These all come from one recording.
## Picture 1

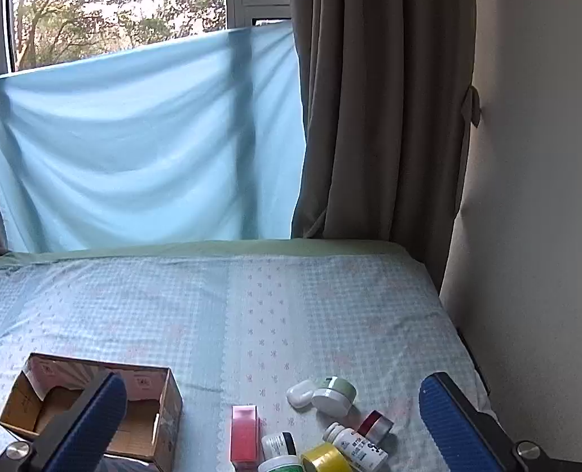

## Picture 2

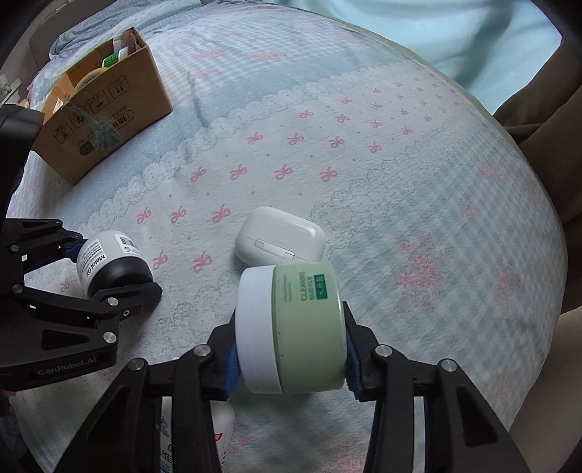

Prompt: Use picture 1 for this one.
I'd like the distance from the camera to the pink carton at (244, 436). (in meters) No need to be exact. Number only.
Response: 0.45

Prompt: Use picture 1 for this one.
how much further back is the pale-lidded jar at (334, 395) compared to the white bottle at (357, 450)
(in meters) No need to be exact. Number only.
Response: 0.07

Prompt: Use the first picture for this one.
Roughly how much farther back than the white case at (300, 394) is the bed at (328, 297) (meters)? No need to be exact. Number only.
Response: 0.22

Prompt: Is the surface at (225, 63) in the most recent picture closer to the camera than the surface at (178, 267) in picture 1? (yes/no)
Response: yes

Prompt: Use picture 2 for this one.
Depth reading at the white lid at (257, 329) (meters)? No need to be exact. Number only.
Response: 0.08

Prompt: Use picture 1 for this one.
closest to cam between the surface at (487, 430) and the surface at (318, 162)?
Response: surface at (487, 430)

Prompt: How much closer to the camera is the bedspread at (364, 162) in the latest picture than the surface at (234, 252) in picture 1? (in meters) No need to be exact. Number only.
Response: 0.74

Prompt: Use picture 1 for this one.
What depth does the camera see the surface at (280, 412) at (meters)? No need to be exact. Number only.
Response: 0.53

